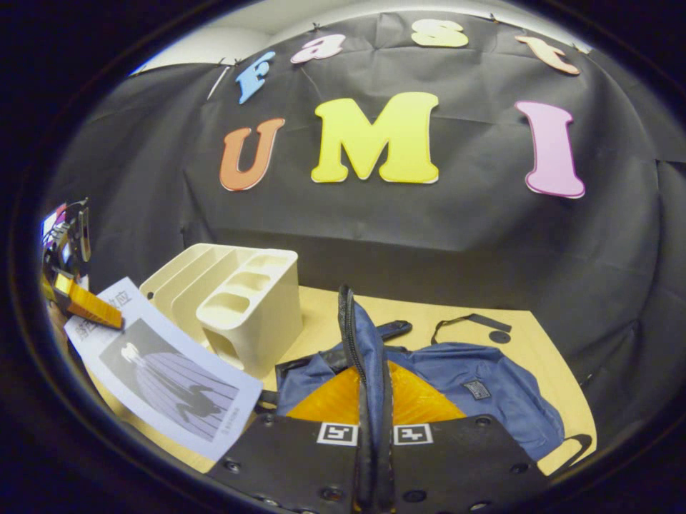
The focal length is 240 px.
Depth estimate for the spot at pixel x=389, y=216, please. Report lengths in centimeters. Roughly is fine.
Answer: About 61 centimeters from the camera.
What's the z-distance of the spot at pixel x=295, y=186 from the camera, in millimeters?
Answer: Estimated at 705 millimeters.
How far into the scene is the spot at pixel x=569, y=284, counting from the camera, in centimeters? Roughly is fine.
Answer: It's 43 centimeters away.
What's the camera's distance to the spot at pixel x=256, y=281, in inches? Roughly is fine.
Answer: Roughly 17 inches.
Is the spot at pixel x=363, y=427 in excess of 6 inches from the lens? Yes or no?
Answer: no
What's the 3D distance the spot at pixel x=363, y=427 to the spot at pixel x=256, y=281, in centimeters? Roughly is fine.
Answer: approx 40 centimeters
